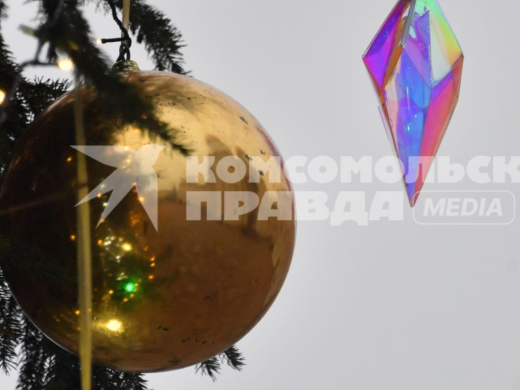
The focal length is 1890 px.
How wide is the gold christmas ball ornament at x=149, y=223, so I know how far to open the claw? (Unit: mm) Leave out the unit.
200
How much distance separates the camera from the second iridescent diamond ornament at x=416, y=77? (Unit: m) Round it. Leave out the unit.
1.38
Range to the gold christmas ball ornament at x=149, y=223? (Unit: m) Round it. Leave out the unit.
1.24
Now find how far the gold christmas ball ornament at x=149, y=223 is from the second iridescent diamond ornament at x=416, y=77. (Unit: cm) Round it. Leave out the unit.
25
